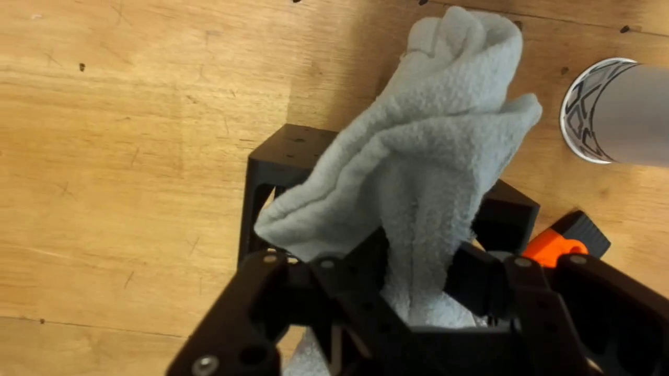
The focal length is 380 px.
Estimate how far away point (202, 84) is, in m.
0.289
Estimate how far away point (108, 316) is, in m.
0.346
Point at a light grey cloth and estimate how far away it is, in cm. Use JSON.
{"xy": [410, 166], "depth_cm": 14.1}
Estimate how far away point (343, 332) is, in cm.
10.0
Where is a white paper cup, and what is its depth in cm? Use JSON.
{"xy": [614, 110], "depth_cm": 24.5}
